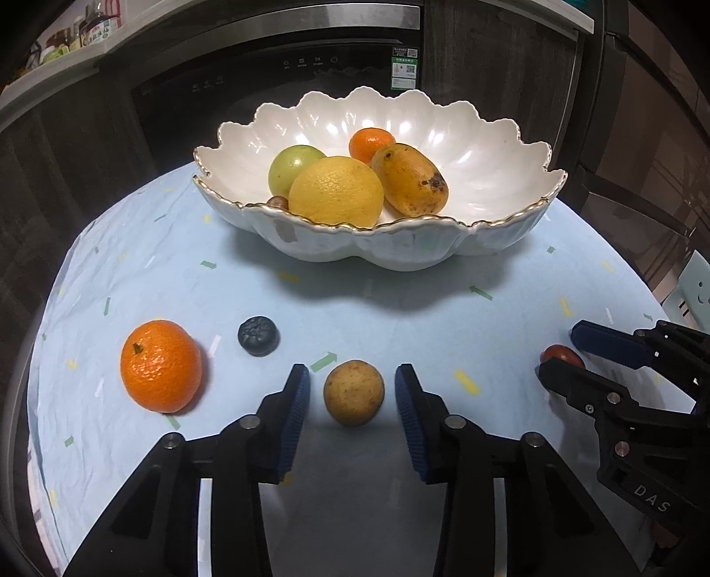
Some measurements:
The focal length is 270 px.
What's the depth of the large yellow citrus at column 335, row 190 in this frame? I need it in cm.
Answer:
13.2 cm
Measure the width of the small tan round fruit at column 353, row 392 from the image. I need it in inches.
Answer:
1.1 in
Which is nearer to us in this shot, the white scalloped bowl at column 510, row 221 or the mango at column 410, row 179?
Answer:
The white scalloped bowl
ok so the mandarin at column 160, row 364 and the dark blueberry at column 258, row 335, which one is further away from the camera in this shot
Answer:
The dark blueberry
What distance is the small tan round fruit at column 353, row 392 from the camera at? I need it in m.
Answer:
0.103 m
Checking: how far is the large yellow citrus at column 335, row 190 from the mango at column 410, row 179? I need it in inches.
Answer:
2.1 in
